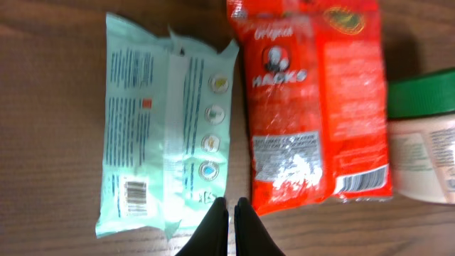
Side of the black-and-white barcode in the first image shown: right.
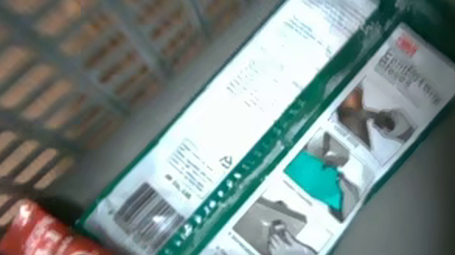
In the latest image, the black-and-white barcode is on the left.
